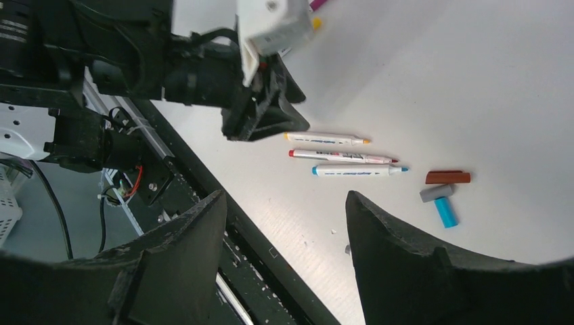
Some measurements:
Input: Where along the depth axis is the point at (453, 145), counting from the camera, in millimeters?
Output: 310 millimeters
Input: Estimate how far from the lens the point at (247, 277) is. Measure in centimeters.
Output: 38.8 centimeters
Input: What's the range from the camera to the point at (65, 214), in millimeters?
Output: 586 millimeters
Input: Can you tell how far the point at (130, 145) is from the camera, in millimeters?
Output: 482 millimeters
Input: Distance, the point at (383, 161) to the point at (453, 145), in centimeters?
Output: 7.4 centimeters
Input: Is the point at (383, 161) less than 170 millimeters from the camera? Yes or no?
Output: no
